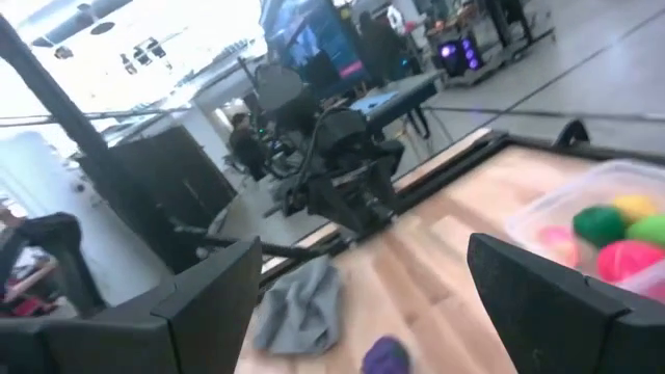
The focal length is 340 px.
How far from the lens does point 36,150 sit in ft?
11.66

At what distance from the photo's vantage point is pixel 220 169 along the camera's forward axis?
5.16m

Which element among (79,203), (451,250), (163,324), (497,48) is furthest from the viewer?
(497,48)

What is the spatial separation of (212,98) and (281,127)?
4.89 m

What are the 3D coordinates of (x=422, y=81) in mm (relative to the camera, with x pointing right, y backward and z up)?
(314, -1181, 376)

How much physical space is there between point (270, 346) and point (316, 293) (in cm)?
11.6

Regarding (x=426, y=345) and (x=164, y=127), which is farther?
(x=164, y=127)

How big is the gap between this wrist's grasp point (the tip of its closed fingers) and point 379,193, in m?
0.34

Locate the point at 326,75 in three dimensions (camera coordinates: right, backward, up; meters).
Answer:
(-0.022, -1.178, 0.396)

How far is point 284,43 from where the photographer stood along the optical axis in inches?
51.07

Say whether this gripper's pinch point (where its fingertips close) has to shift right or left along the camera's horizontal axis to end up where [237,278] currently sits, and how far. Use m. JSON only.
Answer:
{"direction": "left", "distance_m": 0.035}

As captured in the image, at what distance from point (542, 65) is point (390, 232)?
4178mm

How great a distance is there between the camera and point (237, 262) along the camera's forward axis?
85mm

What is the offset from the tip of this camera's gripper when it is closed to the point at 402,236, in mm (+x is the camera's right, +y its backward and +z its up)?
(128, -564, -77)

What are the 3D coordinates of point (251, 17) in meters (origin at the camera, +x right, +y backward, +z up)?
(-1.132, -4.687, 2.398)

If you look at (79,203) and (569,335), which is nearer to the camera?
(569,335)

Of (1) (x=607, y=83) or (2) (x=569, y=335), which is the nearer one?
(2) (x=569, y=335)

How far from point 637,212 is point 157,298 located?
490mm

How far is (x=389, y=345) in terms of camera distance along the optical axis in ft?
1.31

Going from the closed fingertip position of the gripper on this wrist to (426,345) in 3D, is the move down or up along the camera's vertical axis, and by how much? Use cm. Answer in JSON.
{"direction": "down", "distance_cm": 18.0}

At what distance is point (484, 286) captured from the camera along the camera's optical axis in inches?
3.79

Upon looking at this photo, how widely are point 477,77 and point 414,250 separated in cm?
468.6

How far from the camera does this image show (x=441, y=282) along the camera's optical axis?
0.51 m

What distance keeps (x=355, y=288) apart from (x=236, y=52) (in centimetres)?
489.1

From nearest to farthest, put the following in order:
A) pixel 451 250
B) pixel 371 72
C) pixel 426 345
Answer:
pixel 426 345, pixel 451 250, pixel 371 72

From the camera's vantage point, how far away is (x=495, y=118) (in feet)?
10.90

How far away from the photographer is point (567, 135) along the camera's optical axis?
0.61 metres
